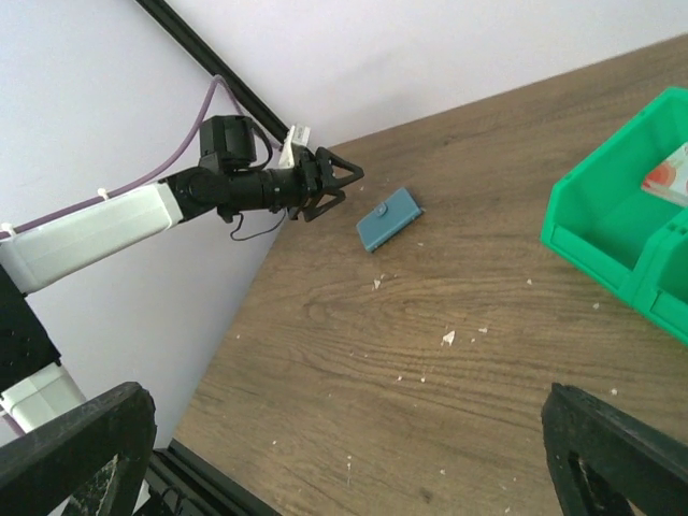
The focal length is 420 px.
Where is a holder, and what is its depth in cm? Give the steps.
Position in the image: (389, 218)
Endpoints: (361, 240), (413, 199)
Apparent span = sqrt((413 - 361)^2 + (240 - 199)^2) = 66 px
Physical span ≈ 10.6 cm
Depth = focal length * physical span / apparent span = 420 * 10.6 / 66 = 67.5 cm
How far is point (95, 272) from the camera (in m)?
0.740
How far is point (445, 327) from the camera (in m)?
0.510
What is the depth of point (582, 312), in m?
0.416
